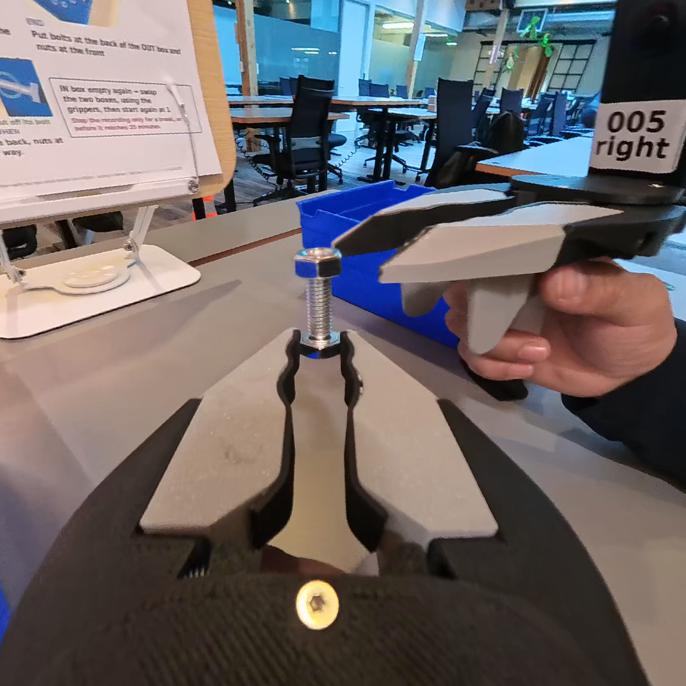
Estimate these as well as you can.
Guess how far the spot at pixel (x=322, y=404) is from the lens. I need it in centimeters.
Roughly 29.0cm.

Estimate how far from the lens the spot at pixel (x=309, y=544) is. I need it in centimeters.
Depth: 19.6cm.

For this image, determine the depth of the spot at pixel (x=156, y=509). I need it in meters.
Estimated at 0.063m.

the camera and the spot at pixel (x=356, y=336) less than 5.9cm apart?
no

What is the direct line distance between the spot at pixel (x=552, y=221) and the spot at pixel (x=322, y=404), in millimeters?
Somewhere around 207mm.

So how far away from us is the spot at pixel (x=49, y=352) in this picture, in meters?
That's 0.311m.

